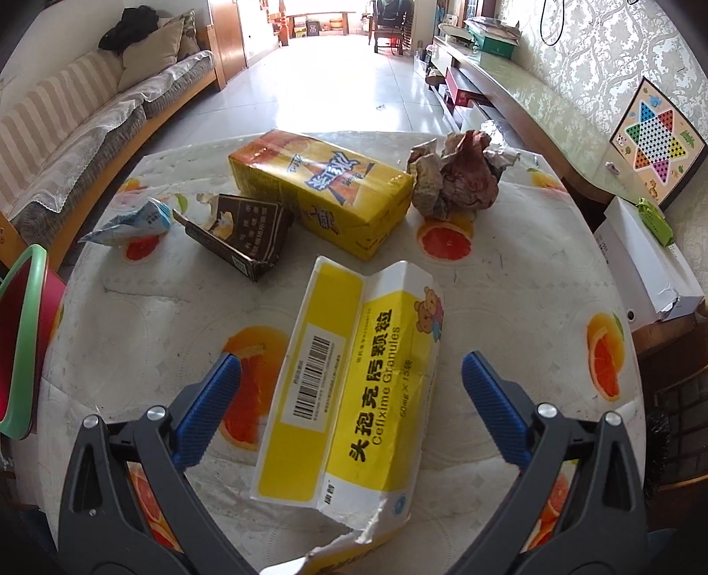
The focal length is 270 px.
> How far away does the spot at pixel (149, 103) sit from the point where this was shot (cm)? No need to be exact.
84cm
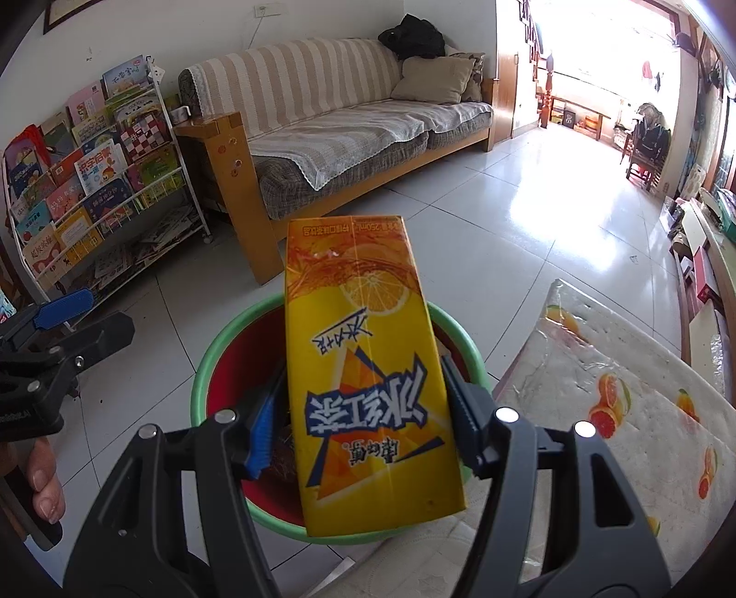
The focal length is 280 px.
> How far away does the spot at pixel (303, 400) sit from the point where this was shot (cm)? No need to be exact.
9cm
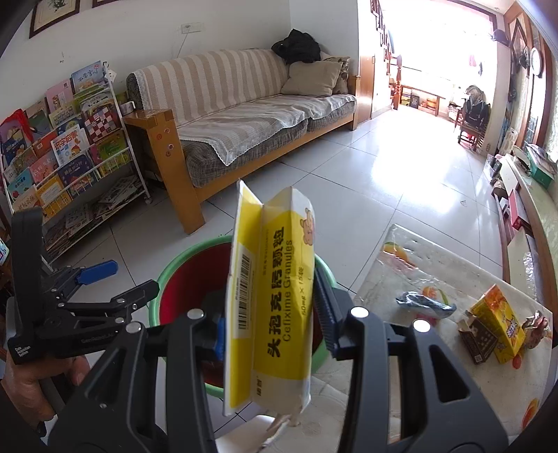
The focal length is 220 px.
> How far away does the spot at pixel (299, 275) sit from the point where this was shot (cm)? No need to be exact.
10cm
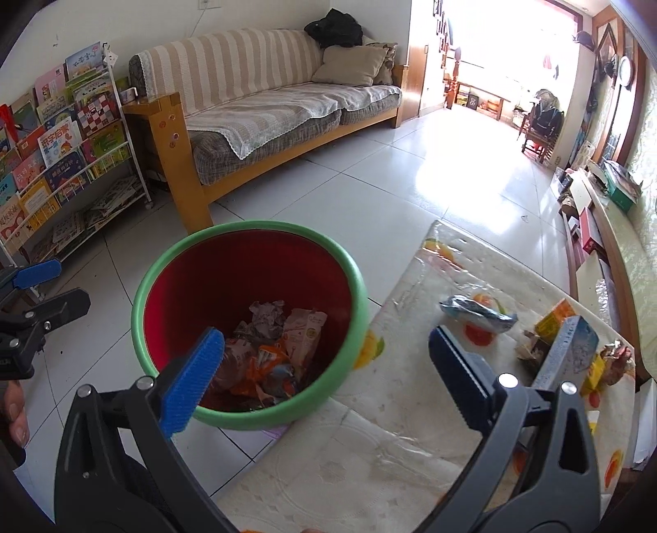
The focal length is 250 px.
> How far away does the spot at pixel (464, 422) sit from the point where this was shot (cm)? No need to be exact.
17cm
